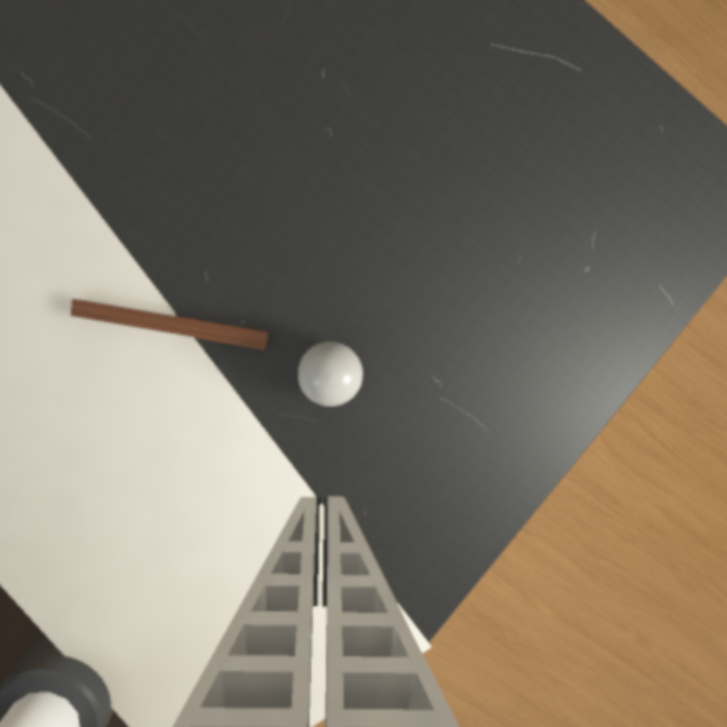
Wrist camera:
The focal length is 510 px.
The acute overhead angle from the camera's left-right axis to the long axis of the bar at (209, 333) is 10°.
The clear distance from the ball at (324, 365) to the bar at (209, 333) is 0.029 metres.
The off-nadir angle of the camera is 8°.
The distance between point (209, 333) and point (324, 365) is 0.093 metres.
